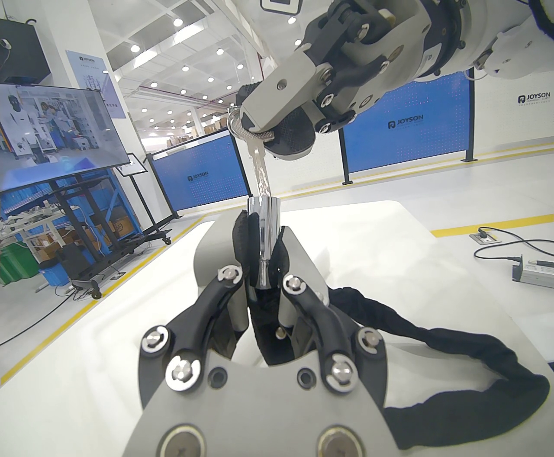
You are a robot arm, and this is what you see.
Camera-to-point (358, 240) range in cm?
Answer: 39 centimeters
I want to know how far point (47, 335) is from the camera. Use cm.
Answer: 139 centimeters
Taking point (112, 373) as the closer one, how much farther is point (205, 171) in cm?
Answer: 308 centimeters
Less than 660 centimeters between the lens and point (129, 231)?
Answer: yes
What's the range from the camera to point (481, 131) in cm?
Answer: 225 centimeters
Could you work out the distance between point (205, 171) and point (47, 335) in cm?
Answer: 264 centimeters
